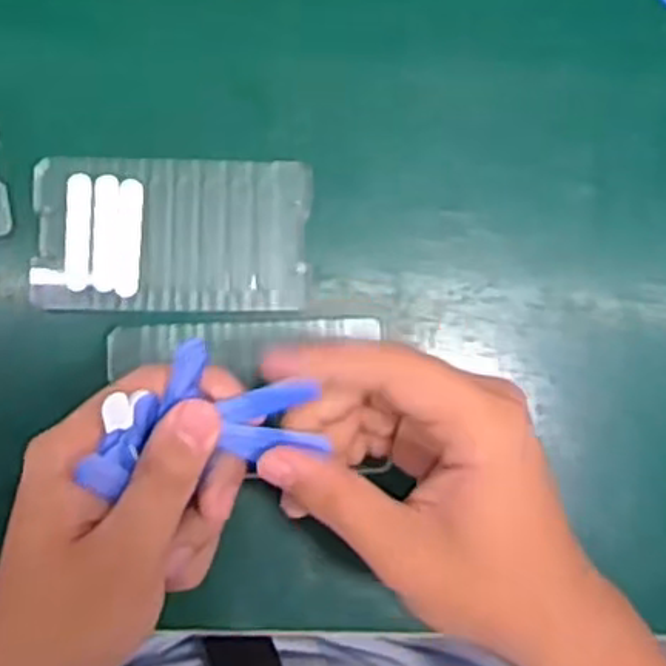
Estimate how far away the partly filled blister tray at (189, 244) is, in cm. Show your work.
Endpoints: (36, 233), (304, 239)
Actual span ≈ 12.0 cm
Span in the image = √((304 - 36)² + (239 - 233)²) = 268 px
Focal length ≈ 930 px
Distance from the camera = focal length · actual span / span in the image = 930 · 12.0 / 268 = 41.6 cm
